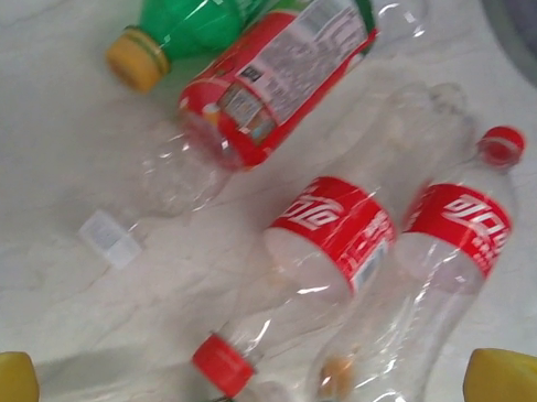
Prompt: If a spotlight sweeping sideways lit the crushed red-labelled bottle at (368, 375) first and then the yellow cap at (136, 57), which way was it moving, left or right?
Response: Left.

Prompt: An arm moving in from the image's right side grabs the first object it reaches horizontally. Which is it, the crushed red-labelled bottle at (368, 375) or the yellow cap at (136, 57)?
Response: The crushed red-labelled bottle.

